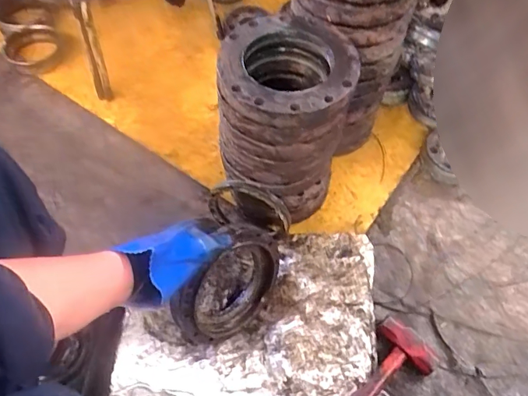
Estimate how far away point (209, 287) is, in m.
0.697
